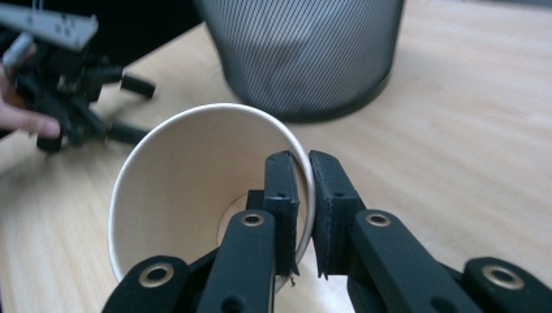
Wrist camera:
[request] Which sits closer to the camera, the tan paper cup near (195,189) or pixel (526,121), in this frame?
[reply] the tan paper cup near (195,189)
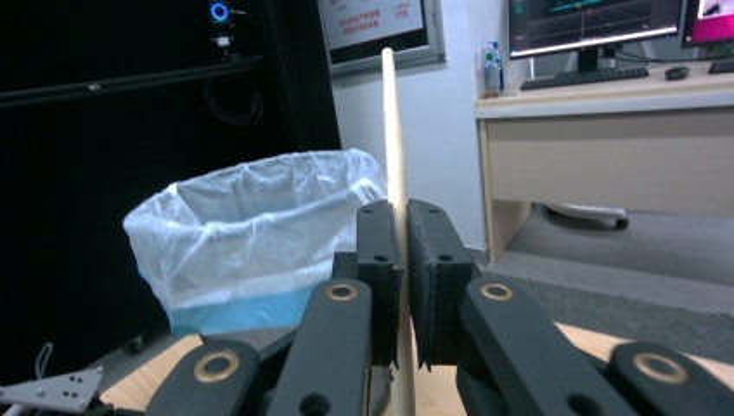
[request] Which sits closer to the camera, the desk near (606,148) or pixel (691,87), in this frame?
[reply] pixel (691,87)
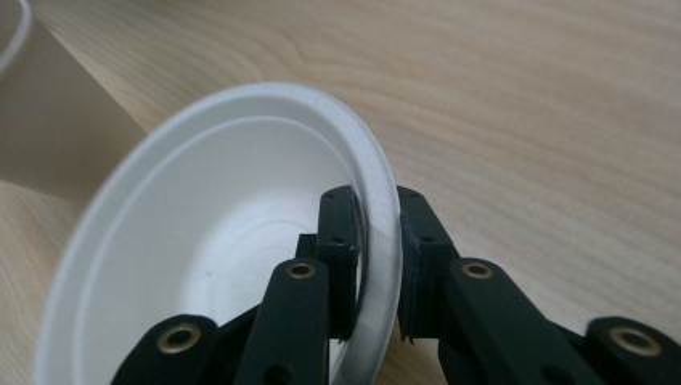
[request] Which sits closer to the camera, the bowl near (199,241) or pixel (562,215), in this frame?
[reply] pixel (562,215)
